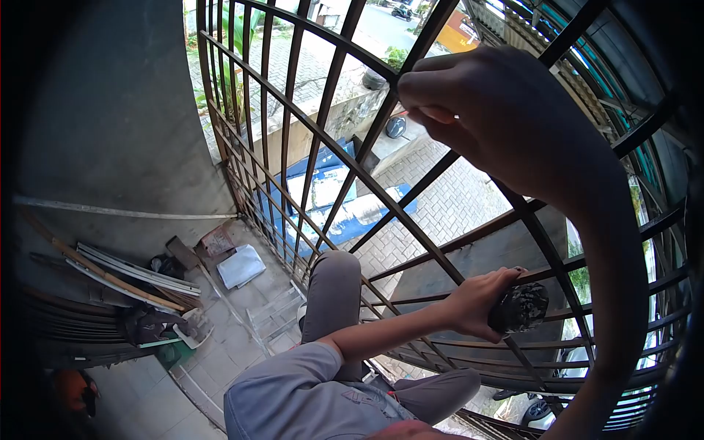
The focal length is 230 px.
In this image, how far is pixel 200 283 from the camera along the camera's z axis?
1.45 meters

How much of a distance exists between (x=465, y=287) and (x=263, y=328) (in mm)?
1790

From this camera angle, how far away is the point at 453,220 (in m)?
3.02

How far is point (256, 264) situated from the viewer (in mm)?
1712

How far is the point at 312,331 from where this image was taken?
499 mm

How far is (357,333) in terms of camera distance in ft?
1.31

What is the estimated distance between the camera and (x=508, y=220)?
244 millimetres

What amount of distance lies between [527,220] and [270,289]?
6.253 feet

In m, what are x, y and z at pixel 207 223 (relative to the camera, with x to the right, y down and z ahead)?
(-1.239, 0.002, 1.568)

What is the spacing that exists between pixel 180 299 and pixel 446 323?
1.78m

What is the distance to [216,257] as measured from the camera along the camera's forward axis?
165.2cm

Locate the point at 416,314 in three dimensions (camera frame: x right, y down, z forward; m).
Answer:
(0.104, 0.163, 0.370)

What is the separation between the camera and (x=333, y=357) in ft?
1.20

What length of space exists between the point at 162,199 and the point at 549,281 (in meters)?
1.64

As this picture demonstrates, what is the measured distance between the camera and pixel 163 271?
1.18 meters

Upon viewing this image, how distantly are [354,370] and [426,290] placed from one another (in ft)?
4.29

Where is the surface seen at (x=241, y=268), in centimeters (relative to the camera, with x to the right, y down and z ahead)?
(-98.1, 37.6, 169.0)
